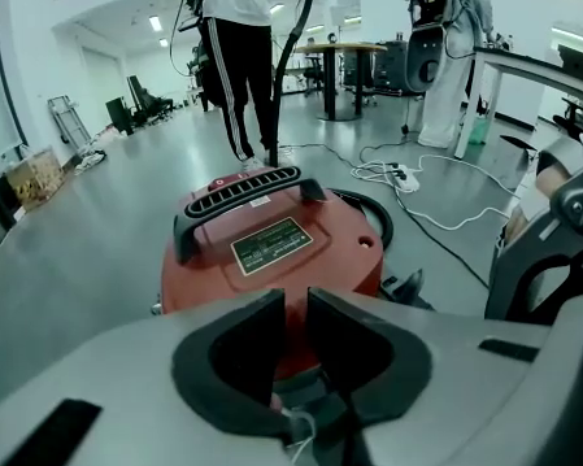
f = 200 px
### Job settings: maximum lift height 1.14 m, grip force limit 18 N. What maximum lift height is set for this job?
The maximum lift height is set to 1.14 m.

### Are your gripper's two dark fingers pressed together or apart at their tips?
The fingertips are apart, with a narrow gap between them.

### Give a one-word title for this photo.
Workspace

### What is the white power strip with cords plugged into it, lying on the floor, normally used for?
Powering several electrical devices

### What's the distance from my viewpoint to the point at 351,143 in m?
1.33

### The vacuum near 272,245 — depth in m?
0.17

